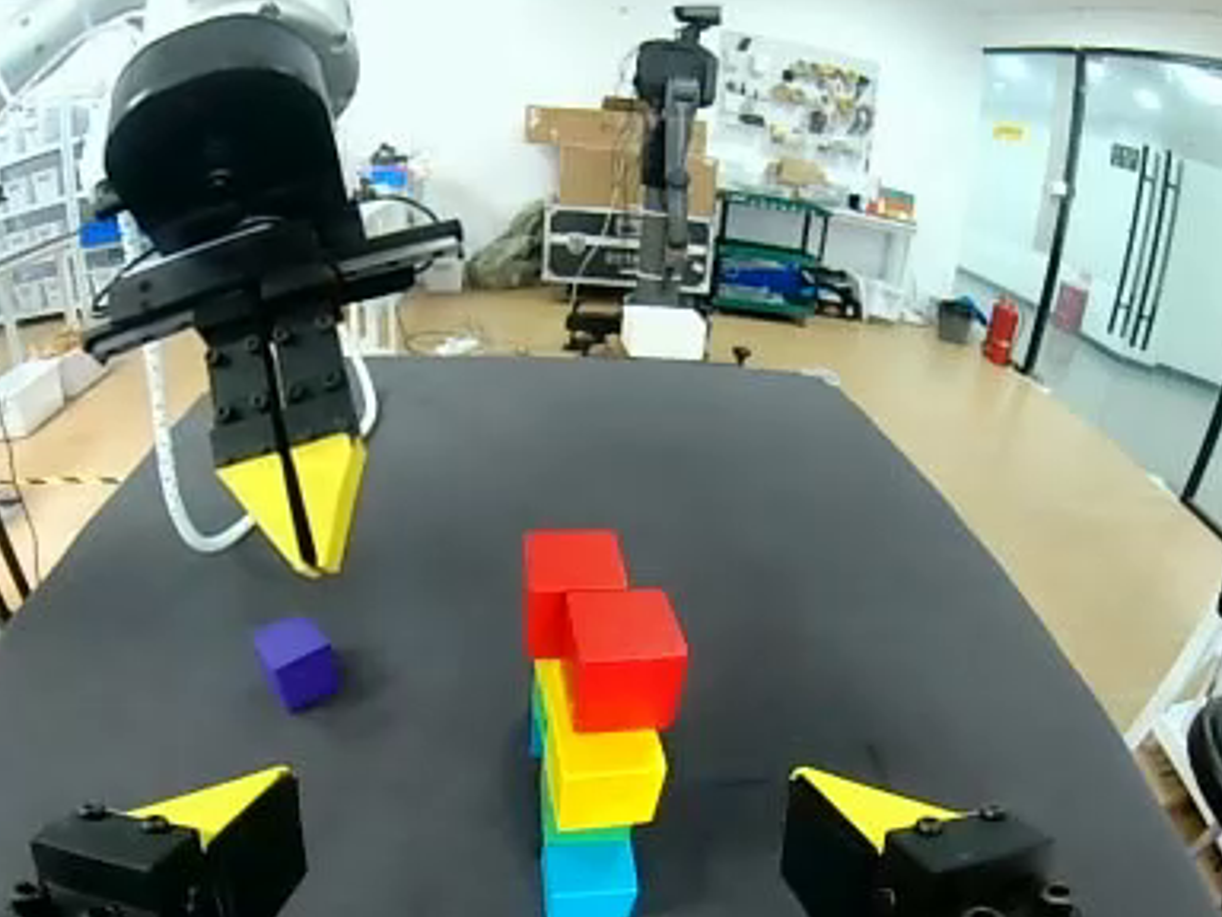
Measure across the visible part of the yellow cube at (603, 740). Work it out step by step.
Physical span ≈ 3.2 cm
Edges: (546, 747), (657, 734)
Span in the image = √((657 - 546)² + (747 - 734)²) = 112 px
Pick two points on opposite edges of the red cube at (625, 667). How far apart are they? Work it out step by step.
Physical span ≈ 4.0 cm
Edges: (625, 590), (625, 727)
Span in the image = 727 - 590 = 137 px
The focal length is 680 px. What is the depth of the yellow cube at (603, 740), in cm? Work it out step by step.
Distance from the camera = focal length × physical span / span in the image = 680 × 3.2 / 112 = 19.4 cm
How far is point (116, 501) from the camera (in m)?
0.435
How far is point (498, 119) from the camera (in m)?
3.459
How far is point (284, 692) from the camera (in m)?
0.289
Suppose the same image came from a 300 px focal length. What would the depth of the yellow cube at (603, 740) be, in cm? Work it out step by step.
Distance from the camera = focal length × physical span / span in the image = 300 × 3.2 / 112 = 8.6 cm
